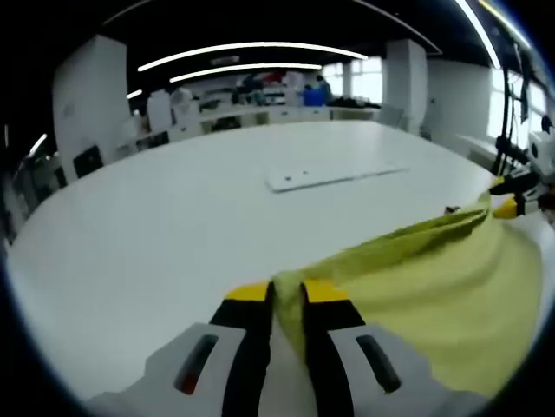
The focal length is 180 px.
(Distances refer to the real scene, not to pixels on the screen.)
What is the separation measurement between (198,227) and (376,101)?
5350mm

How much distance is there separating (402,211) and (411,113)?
420.1 cm

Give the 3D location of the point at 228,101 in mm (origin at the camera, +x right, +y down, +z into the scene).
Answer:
(-1800, -3312, 5084)

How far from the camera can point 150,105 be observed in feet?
4.537

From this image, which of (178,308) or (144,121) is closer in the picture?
(178,308)

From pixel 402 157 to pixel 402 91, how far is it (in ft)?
13.629

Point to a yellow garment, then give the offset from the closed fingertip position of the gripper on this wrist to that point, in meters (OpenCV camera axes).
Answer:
(434, 278), offset (0.120, 0.007, -0.025)

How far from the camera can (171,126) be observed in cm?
163.0

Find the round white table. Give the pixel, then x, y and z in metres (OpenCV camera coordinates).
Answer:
[156,226], at (-0.163, 0.028, 0.193)

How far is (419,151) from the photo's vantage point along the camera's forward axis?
1.425 ft

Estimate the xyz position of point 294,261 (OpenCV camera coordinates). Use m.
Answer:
(0.008, 0.047, 0.147)

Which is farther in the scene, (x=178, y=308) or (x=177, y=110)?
(x=177, y=110)

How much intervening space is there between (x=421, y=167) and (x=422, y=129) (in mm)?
3618

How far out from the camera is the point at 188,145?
577 mm

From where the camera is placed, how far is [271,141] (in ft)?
1.632

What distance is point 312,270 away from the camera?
125 millimetres

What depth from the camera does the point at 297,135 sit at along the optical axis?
546 millimetres

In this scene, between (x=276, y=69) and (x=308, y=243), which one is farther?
(x=276, y=69)

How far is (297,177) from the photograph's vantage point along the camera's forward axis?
283 mm
